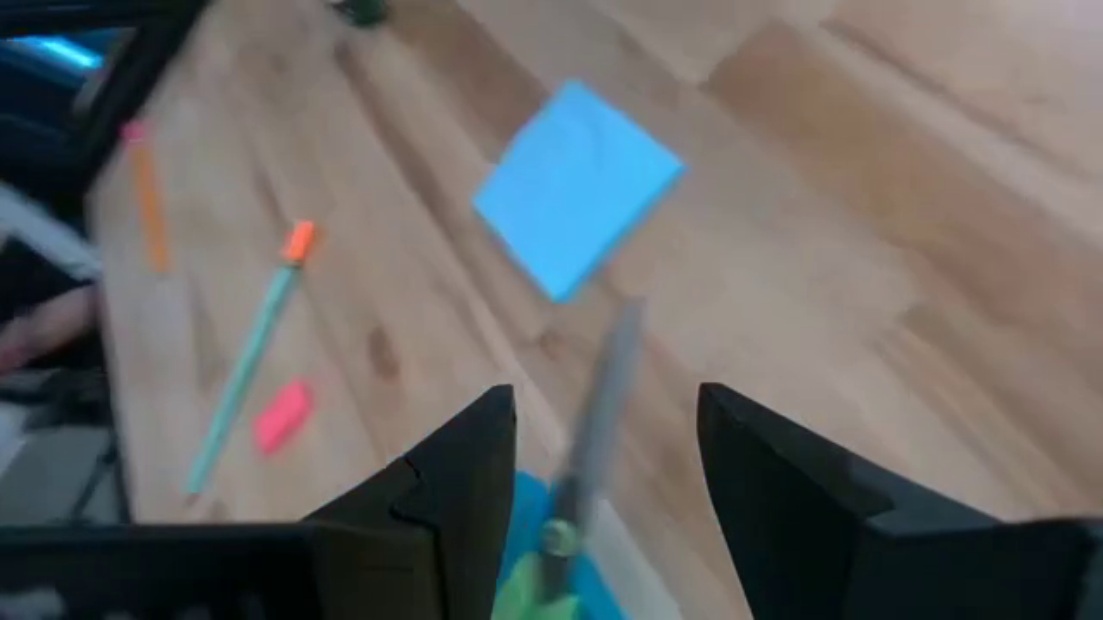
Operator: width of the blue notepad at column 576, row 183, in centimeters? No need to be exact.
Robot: 8
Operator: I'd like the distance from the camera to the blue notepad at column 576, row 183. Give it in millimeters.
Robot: 241
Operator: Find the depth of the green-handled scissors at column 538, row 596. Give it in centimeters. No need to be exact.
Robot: 18
